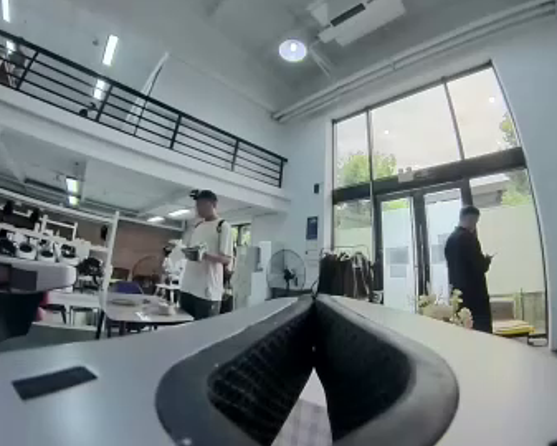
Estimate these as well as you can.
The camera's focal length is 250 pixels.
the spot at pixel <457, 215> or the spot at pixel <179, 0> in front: The spot at pixel <457, 215>.
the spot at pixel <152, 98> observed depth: 3.6 m.
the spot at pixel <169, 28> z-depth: 3.7 m.
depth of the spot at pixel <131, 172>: 3.5 m.
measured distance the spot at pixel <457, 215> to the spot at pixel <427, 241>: 0.6 m.
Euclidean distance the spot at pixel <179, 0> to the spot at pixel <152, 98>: 2.3 m.
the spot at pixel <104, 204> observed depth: 7.0 m.
